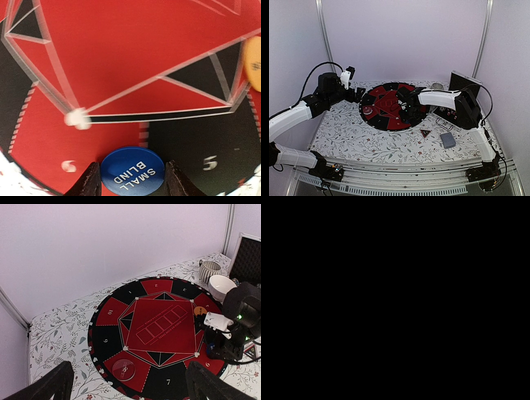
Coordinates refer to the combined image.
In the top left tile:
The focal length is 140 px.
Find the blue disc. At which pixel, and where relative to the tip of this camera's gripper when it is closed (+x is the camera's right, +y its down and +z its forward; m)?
[130, 167], offset (-0.002, -0.004, -0.006)

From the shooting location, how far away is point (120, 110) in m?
0.09

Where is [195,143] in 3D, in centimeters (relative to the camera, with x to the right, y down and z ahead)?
(4.7, 3.4, 9.0)

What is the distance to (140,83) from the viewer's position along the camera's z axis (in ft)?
0.28

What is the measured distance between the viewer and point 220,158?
0.298 feet

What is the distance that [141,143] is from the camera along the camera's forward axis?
91 mm

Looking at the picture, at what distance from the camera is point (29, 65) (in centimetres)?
8.8

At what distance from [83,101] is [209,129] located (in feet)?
0.30

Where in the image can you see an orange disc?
[253, 63]

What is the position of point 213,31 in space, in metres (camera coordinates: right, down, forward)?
(0.059, -0.047, 0.081)

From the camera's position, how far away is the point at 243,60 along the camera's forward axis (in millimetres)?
82

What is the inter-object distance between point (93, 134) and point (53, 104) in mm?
36

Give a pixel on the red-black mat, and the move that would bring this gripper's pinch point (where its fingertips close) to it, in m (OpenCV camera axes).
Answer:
(122,61), offset (-0.007, -0.075, -0.008)

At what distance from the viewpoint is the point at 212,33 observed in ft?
0.27

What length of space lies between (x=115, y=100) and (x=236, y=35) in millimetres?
106

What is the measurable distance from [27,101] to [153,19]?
0.11 meters

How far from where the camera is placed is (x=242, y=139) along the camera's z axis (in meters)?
0.09
